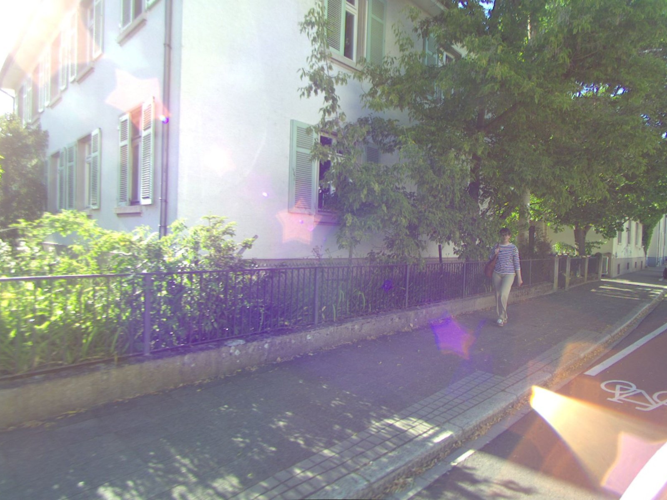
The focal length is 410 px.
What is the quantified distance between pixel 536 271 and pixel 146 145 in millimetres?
10979

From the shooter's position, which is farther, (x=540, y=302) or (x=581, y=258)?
(x=581, y=258)

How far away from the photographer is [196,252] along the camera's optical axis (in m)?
4.71

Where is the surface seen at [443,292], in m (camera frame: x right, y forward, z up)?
(2.19, 8.23, -0.81)

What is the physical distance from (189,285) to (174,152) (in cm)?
332

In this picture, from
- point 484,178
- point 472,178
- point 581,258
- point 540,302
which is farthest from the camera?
point 581,258

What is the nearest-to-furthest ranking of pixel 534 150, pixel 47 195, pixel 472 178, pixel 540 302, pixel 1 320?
pixel 1 320, pixel 534 150, pixel 472 178, pixel 540 302, pixel 47 195

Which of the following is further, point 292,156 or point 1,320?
point 292,156

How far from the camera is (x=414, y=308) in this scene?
22.7 feet

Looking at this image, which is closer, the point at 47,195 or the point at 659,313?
the point at 659,313

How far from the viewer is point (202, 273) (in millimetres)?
4195

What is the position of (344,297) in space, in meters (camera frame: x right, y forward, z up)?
(0.16, 5.99, -0.66)

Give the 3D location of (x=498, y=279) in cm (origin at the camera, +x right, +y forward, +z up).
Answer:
(305, 761, -53)

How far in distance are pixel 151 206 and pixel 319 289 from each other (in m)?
3.61

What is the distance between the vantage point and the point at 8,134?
1239 cm

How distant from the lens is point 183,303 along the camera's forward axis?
13.2ft

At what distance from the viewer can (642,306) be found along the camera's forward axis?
33.8 ft

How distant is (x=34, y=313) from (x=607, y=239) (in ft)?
82.4

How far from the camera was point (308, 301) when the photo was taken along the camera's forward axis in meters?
5.48

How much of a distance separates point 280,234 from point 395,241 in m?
2.25

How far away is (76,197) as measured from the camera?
35.2 feet

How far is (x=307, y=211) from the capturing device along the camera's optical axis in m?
8.37

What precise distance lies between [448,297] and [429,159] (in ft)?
8.54
